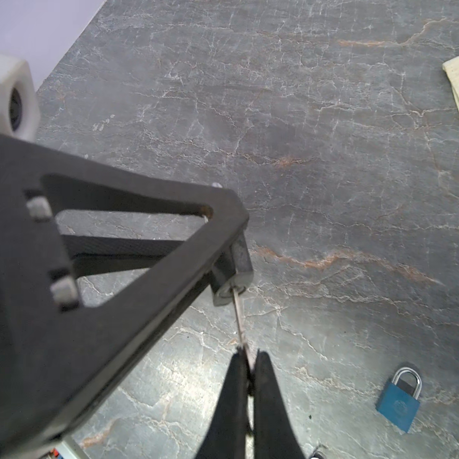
<question>How long do you think the blue padlock near (397,405) is? A rough figure will do.</question>
<answer>It's about 4 centimeters long.</answer>
<question>So how far away from us is the blue padlock near (397,405) in this picture? A rough figure will do.</question>
<answer>Roughly 21 centimeters.</answer>
